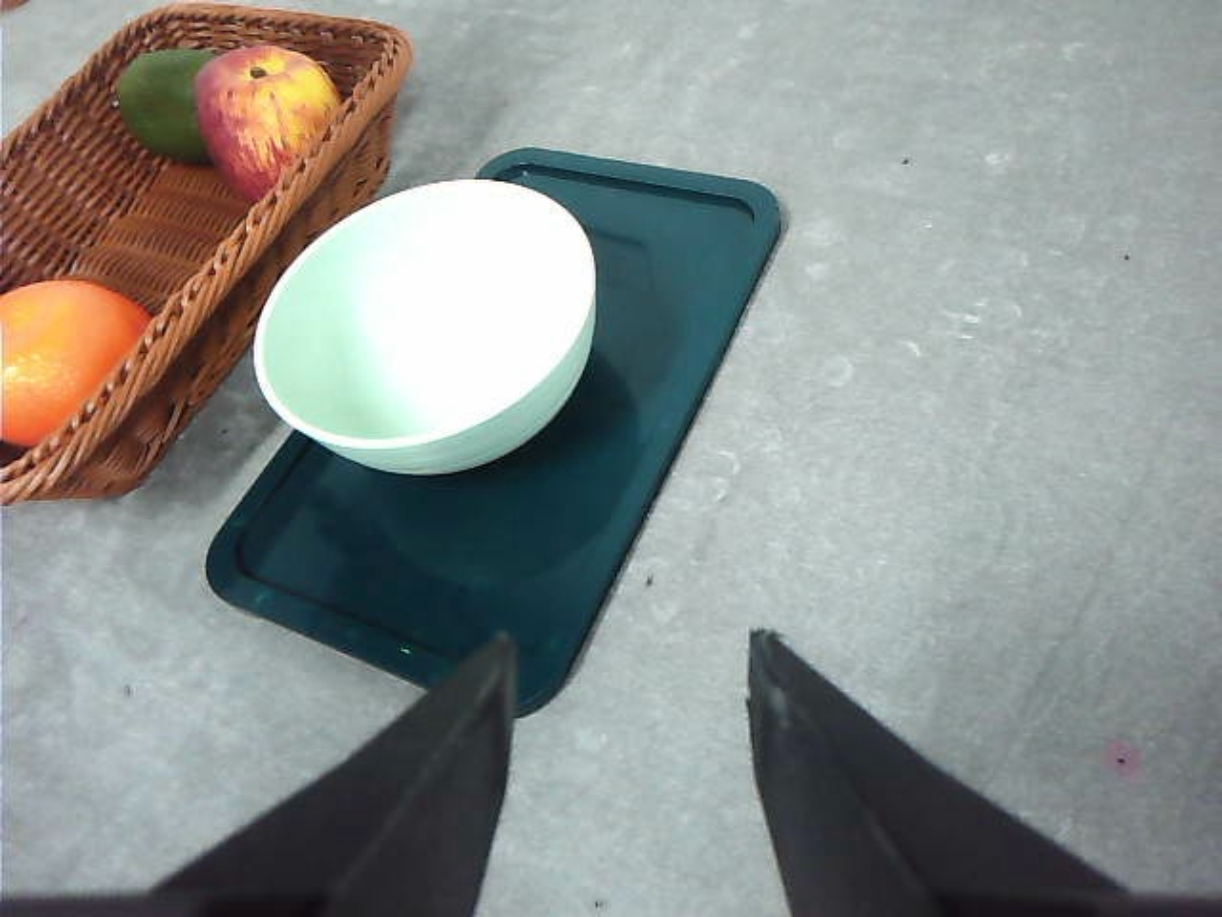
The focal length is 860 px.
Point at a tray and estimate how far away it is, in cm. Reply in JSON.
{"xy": [401, 572], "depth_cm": 33.5}
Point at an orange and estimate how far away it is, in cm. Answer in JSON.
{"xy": [65, 329], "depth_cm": 35.1}
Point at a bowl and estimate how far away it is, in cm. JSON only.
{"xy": [426, 333], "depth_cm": 37.1}
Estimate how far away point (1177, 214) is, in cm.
36.2
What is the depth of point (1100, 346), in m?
0.336
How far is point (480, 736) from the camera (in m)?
0.100
